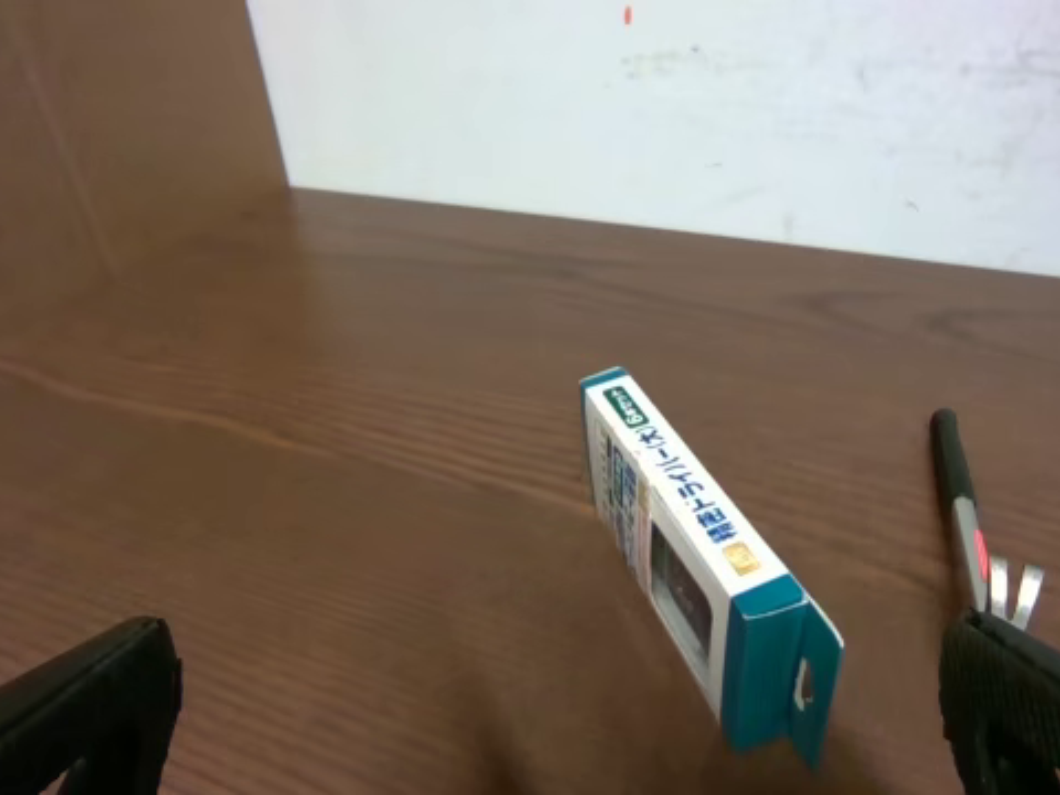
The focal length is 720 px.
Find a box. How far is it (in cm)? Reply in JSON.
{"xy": [754, 637], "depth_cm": 20.8}
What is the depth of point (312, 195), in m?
0.709
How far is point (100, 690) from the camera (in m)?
0.075
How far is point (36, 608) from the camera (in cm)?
30.3
